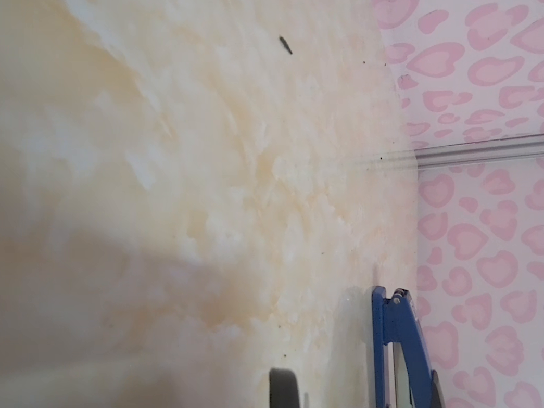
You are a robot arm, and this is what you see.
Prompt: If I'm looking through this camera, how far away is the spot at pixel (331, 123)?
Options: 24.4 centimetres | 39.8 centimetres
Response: 24.4 centimetres

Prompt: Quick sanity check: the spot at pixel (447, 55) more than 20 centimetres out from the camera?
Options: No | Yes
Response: Yes

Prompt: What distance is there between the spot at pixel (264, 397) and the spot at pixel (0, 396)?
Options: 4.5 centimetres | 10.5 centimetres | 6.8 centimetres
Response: 10.5 centimetres

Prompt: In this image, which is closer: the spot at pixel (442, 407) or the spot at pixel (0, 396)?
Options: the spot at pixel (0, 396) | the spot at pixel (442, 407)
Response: the spot at pixel (0, 396)

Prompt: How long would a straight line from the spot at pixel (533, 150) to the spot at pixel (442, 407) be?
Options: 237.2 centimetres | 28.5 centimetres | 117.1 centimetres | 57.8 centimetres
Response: 57.8 centimetres

